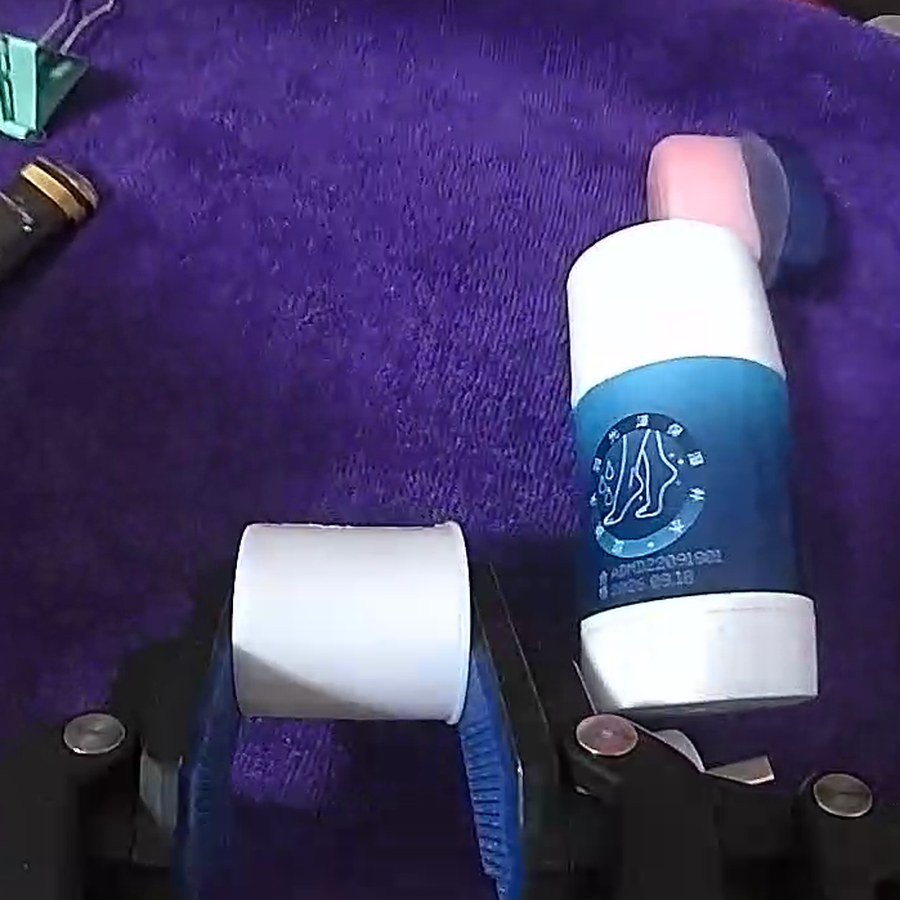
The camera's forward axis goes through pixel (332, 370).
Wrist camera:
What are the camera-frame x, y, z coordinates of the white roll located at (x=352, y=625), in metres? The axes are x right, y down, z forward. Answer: (0.000, 0.031, 0.099)
